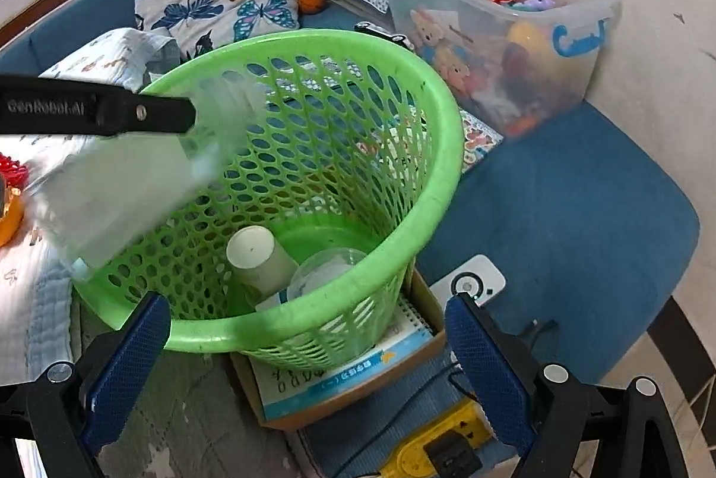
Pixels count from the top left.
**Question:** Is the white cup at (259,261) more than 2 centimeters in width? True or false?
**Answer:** True

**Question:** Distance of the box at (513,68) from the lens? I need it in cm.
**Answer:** 46.3

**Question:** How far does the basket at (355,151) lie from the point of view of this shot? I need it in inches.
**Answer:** 13.7

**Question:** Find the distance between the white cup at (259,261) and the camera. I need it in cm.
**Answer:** 32.8

